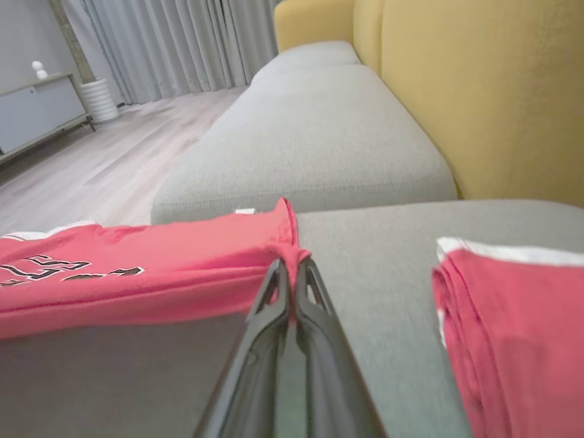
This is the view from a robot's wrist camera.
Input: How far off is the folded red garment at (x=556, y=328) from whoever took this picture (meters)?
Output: About 0.142 meters.
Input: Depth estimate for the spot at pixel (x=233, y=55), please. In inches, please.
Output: 129.2 inches from the camera.
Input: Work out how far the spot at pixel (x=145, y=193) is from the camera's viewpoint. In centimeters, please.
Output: Its depth is about 140.5 centimeters.
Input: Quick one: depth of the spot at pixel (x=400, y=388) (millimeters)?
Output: 168 millimeters from the camera.
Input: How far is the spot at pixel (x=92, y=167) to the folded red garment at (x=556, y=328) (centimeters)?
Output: Roughly 223.5 centimeters in a straight line.
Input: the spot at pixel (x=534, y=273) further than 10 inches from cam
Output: No
